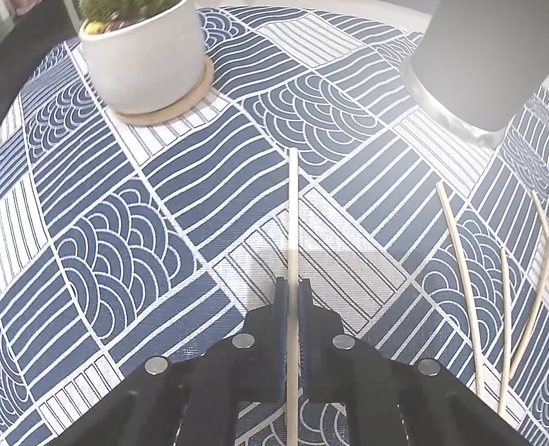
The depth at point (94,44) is 0.099 metres.
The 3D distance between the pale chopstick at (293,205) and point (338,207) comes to 0.024 metres.
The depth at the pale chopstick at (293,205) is 0.146 metres.
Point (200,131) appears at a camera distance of 0.162 metres.
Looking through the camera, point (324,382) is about 0.065 metres away.
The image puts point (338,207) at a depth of 0.147 metres.
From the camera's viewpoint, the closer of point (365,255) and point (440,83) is point (365,255).
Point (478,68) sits 0.130 metres from the camera.
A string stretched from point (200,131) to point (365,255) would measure 0.122 metres.
